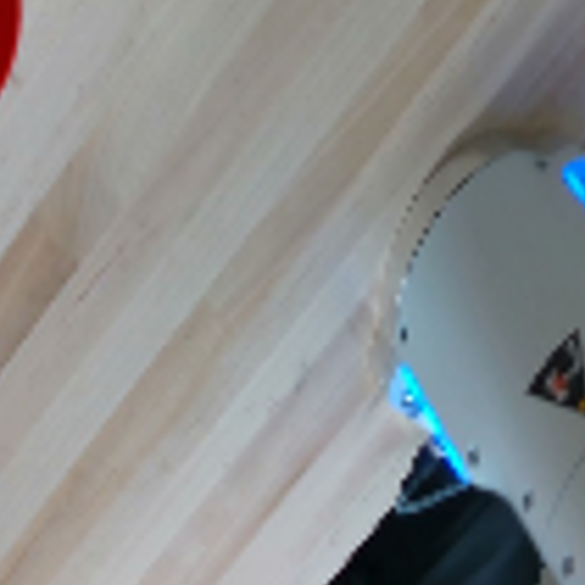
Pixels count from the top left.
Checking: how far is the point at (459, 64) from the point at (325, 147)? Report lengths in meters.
approximately 0.087 m
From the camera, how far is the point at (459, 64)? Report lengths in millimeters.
approximately 403 mm
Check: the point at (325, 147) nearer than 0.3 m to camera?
no
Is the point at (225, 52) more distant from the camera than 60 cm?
no
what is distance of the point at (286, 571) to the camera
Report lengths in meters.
approximately 0.586 m
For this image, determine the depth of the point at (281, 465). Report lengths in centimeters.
approximately 51.8 cm
